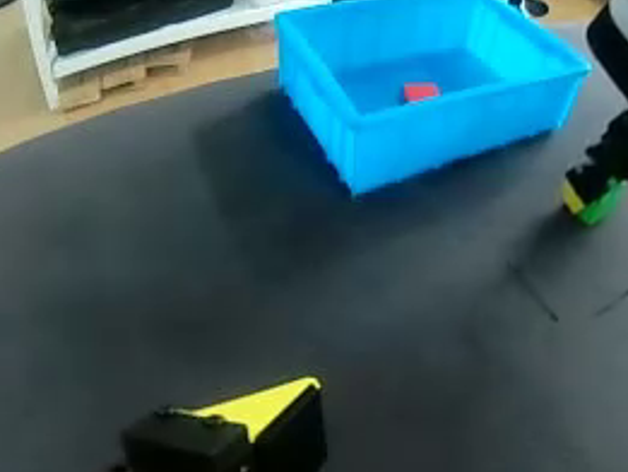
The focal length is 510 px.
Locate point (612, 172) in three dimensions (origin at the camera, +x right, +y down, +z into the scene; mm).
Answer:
(184, -40, 275)

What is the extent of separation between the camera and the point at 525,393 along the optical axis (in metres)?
0.260

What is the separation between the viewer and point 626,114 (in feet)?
0.835

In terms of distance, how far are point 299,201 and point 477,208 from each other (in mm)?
130

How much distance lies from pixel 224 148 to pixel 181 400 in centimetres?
20.8

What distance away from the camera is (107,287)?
32.3 centimetres

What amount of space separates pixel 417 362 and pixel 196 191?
0.203 m

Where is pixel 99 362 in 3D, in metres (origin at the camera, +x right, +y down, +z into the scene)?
(-0.138, 0.075, 0.288)

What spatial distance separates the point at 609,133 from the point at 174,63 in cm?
176.2

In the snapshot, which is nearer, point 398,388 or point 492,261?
point 398,388

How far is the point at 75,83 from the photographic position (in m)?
1.681

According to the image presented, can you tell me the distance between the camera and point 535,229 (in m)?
0.338

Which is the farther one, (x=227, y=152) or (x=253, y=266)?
(x=227, y=152)

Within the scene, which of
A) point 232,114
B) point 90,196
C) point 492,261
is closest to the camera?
point 492,261

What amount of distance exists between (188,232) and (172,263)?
28 mm

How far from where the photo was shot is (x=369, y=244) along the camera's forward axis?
33.8 centimetres

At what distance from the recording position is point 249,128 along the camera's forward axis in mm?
421

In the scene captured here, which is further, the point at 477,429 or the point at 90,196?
the point at 90,196

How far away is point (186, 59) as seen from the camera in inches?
69.99

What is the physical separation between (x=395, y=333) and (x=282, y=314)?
0.227ft

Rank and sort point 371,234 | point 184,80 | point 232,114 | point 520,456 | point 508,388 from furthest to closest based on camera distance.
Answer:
point 184,80 → point 232,114 → point 371,234 → point 508,388 → point 520,456

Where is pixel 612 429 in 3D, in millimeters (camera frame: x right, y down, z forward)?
(160, 116, 238)

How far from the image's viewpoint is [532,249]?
32.6 centimetres
